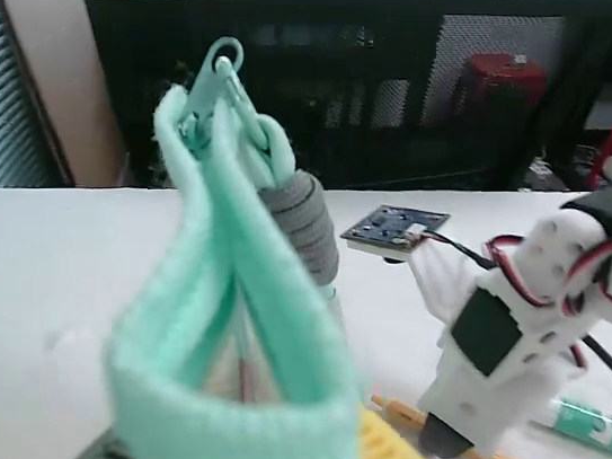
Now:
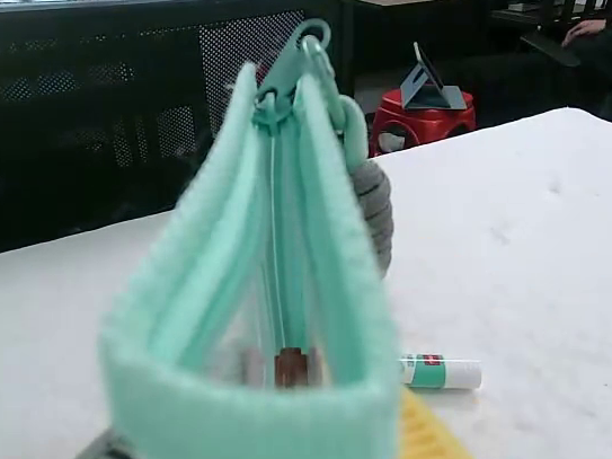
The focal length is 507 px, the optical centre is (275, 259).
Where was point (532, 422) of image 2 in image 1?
out of view
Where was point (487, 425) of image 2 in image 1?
out of view
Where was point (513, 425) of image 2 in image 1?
out of view
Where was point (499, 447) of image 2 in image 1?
out of view
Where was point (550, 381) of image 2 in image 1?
out of view
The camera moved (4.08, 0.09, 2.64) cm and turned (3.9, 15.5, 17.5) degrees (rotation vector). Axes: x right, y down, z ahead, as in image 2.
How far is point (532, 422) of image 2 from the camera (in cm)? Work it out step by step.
Same point in image 1: out of view, so can't triangulate
Depth by eye ≈ 32.0 cm
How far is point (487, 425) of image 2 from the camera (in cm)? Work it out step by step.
Same point in image 1: out of view, so can't triangulate
Depth by eye ≈ 32.0 cm
